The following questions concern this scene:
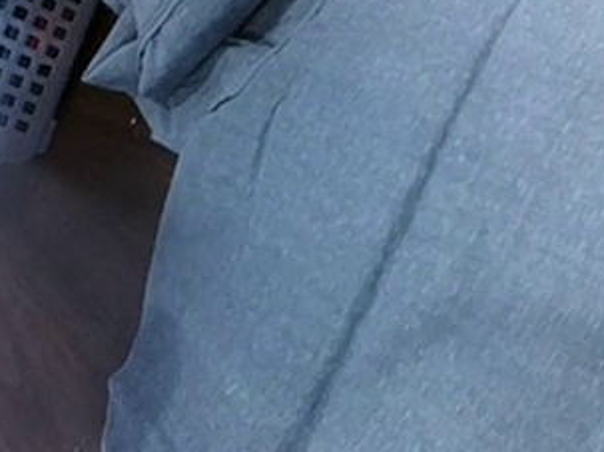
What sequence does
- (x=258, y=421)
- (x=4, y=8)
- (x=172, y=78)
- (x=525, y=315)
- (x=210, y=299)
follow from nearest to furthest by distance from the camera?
(x=525, y=315) → (x=258, y=421) → (x=210, y=299) → (x=172, y=78) → (x=4, y=8)

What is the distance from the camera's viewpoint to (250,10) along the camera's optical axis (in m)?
0.220

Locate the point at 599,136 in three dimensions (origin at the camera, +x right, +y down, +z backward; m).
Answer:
(0.061, -0.019, -0.130)

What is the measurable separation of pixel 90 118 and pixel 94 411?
0.146m

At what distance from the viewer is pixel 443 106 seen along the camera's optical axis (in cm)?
16.2

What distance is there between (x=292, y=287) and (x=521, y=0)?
96 mm

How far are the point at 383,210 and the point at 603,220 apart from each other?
5.7 cm

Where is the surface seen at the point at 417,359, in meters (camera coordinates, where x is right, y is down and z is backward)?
(0.026, 0.030, -0.148)

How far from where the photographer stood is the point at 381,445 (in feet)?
0.487

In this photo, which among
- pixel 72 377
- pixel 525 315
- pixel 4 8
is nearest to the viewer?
pixel 525 315

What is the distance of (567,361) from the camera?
4.83 inches

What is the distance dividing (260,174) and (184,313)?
52 mm

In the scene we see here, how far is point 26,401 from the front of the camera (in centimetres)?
29.8

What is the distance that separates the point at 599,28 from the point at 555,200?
4.1 cm

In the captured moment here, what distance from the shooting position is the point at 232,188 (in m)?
0.212

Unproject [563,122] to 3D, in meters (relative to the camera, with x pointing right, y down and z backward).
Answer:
(0.056, -0.023, -0.138)

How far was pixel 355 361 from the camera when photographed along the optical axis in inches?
6.32

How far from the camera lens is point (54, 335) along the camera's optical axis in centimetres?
28.9

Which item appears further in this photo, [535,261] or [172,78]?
[172,78]

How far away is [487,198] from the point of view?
147 mm

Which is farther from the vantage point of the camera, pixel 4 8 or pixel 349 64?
pixel 4 8

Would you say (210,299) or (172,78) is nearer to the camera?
(210,299)

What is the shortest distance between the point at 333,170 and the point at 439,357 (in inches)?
2.45
